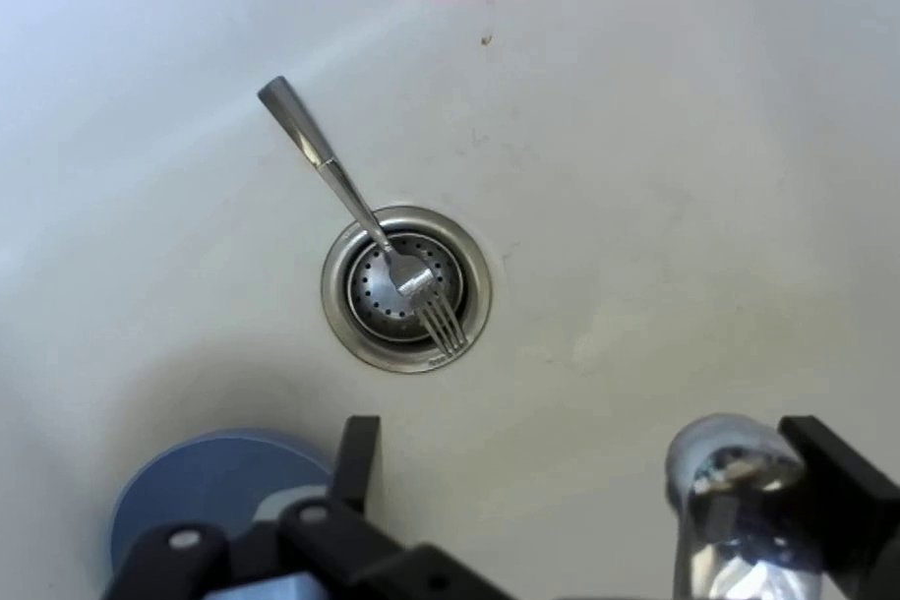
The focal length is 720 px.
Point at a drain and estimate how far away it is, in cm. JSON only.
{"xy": [377, 326], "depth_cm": 49.3}
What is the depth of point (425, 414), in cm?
50.6
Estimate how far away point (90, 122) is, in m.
0.43
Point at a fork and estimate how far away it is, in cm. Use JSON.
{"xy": [411, 276], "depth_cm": 48.3}
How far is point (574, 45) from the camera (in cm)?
43.1
